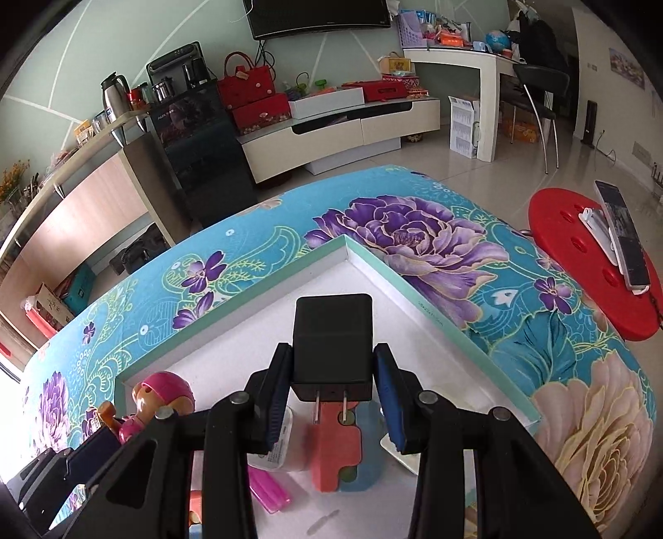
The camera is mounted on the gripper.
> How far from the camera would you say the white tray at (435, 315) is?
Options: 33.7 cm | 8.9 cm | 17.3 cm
17.3 cm
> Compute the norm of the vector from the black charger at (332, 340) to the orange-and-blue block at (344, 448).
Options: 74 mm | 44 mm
74 mm
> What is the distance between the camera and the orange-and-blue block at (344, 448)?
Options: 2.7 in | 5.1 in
5.1 in
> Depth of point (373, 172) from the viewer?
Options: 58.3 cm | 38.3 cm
38.3 cm
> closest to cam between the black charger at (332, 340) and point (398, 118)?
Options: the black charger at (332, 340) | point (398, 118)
the black charger at (332, 340)
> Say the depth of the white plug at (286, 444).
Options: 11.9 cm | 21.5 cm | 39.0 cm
11.9 cm
